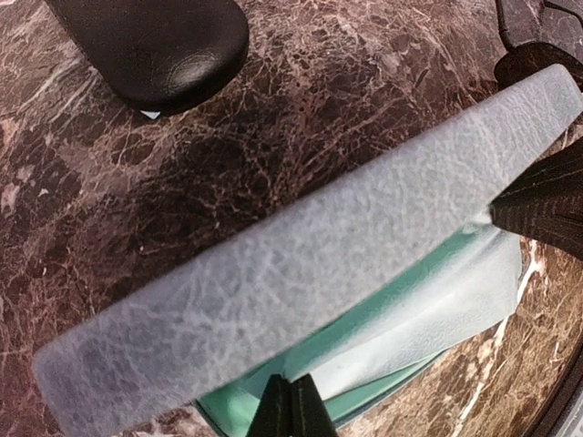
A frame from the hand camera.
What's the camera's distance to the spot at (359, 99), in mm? 137 millimeters
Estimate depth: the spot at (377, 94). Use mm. 139 millimeters
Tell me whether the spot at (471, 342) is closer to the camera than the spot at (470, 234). no
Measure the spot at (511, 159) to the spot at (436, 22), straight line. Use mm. 158 millimeters
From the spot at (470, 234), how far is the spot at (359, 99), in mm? 79 millimeters
